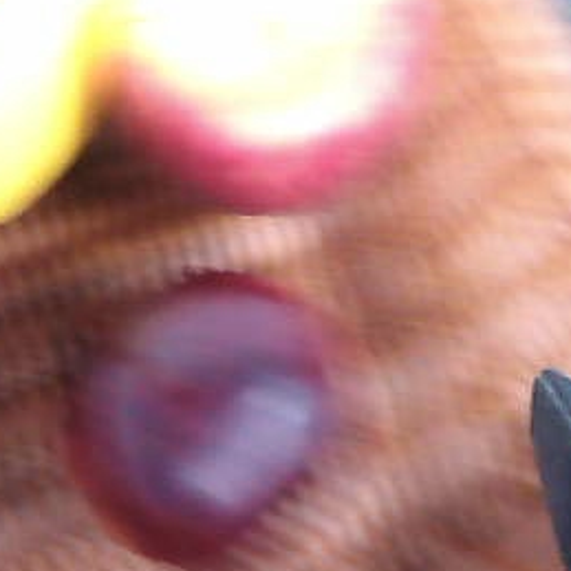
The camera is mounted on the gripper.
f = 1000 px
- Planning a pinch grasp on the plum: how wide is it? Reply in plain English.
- That'd be about 2.2 inches.
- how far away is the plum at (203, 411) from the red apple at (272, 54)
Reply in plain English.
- Somewhere around 2.9 inches.
